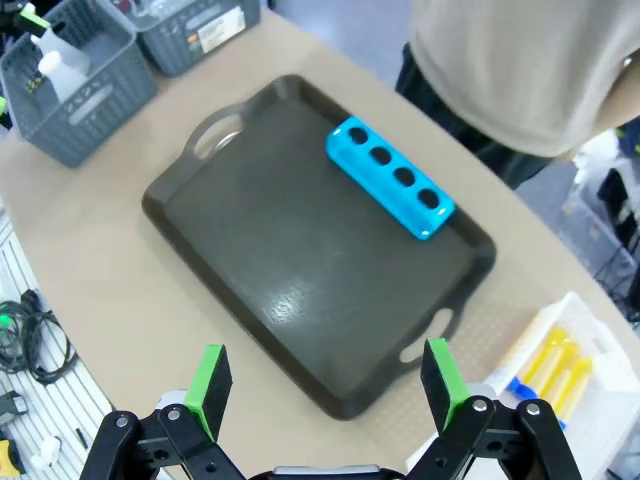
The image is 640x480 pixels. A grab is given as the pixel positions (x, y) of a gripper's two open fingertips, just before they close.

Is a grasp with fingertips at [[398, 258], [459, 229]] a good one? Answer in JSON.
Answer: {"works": false, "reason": "slips"}

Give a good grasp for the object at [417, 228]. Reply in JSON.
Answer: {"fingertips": [[385, 217], [431, 176]]}

